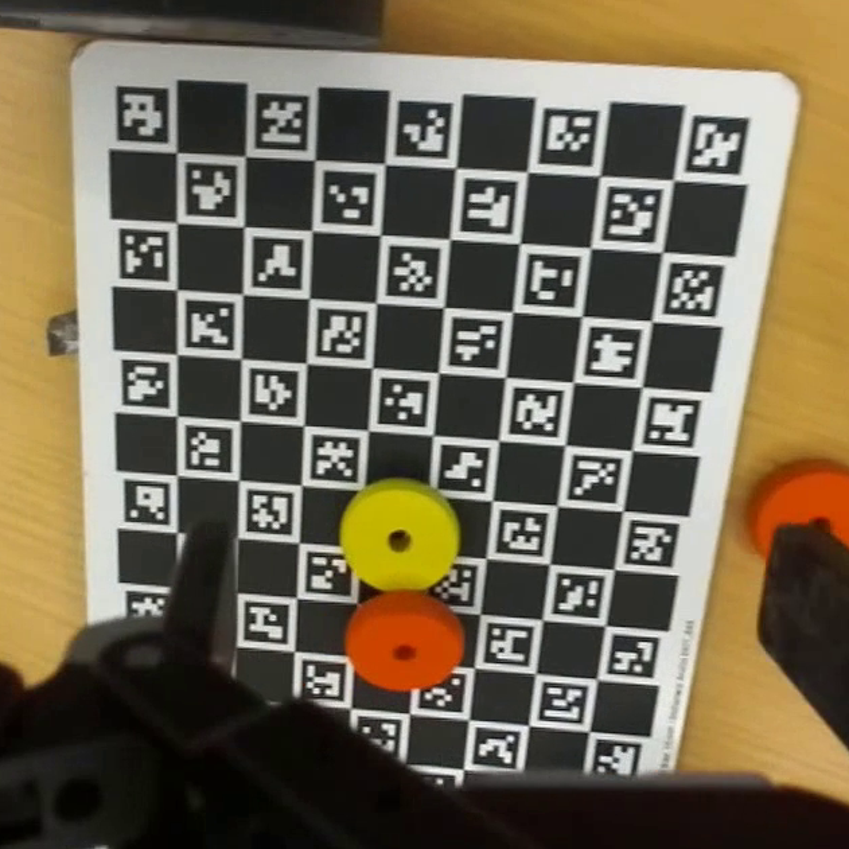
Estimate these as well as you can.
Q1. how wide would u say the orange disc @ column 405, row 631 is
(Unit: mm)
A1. 36 mm

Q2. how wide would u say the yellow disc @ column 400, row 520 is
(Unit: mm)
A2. 36 mm

